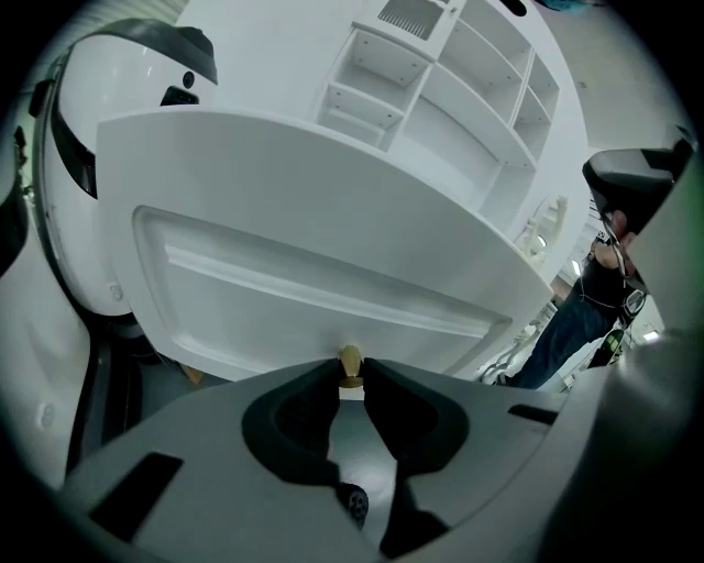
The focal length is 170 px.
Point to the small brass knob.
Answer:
(349, 361)

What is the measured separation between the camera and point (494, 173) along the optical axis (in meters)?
0.721

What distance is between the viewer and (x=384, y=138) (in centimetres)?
56.8

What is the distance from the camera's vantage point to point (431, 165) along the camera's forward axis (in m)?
0.704

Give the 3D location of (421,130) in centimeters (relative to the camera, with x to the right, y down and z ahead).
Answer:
(32.8, -71.9, 60.7)

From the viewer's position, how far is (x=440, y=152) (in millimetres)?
667

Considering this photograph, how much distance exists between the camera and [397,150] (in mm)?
658

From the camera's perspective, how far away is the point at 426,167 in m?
0.710

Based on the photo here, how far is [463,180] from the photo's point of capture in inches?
29.55

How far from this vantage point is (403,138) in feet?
2.058

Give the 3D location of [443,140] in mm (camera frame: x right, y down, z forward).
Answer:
(455, -705, 631)
